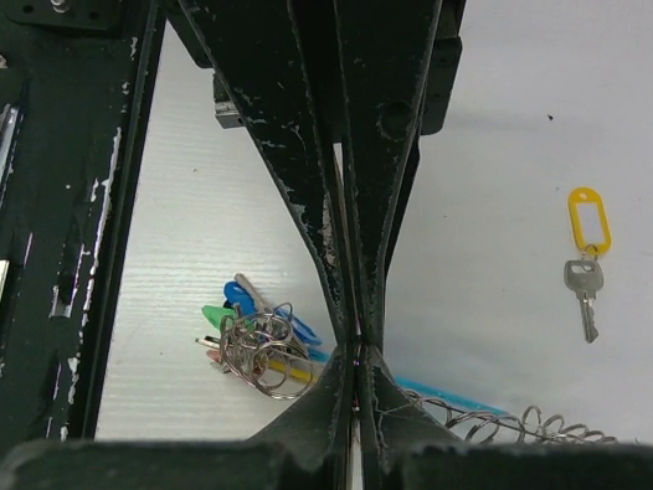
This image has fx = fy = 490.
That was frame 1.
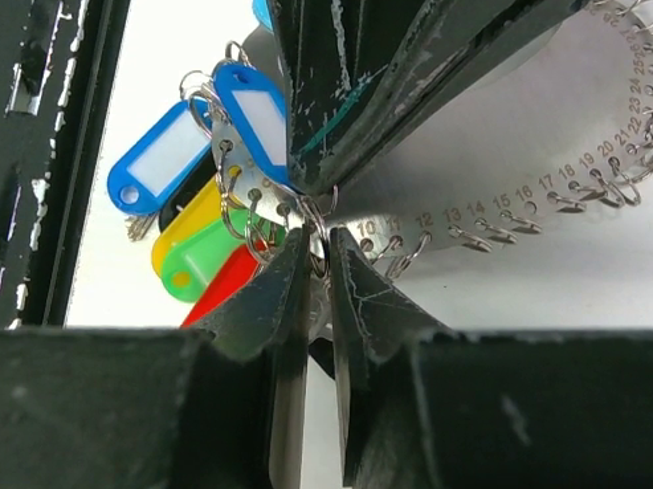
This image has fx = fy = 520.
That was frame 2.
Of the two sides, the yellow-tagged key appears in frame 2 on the left.
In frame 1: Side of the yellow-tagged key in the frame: right.
